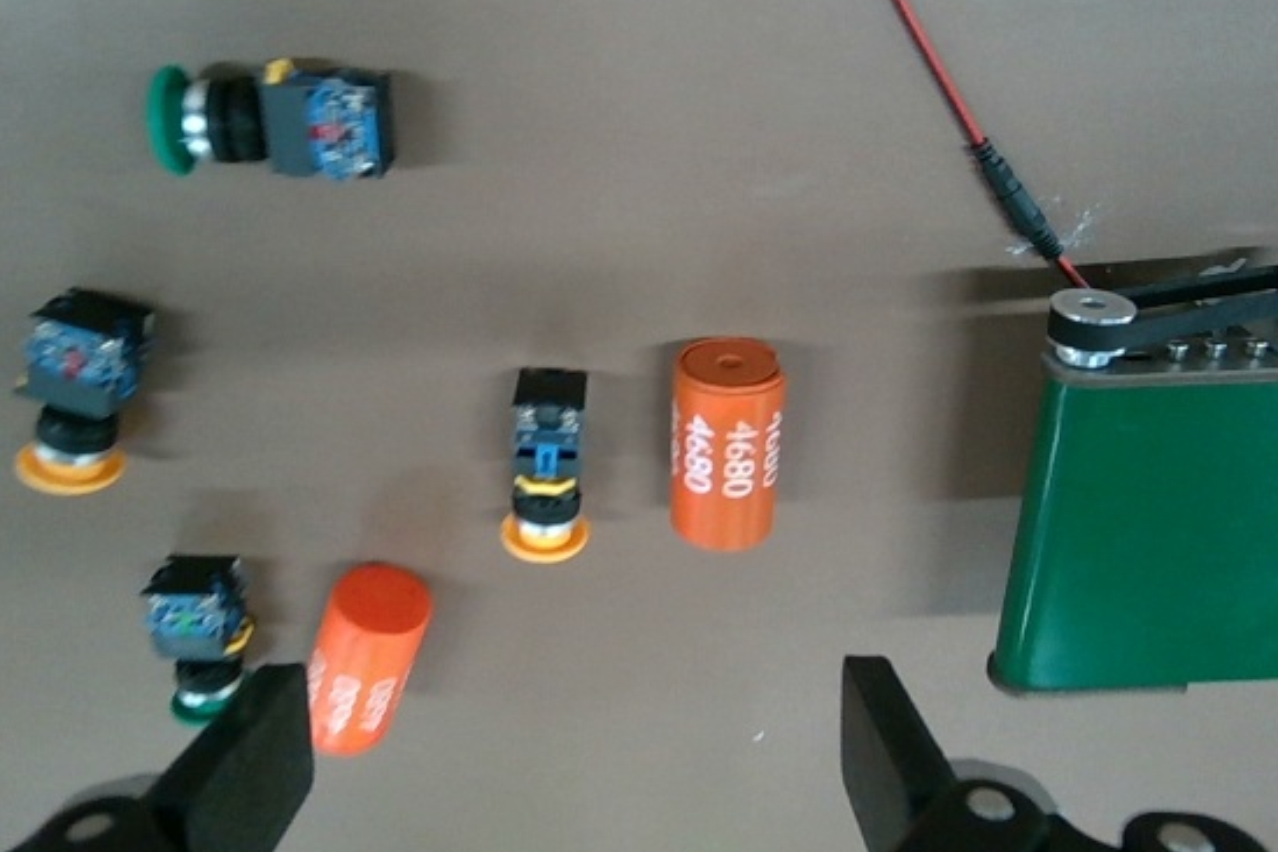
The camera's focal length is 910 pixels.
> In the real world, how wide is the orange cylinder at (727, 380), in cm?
4 centimeters.
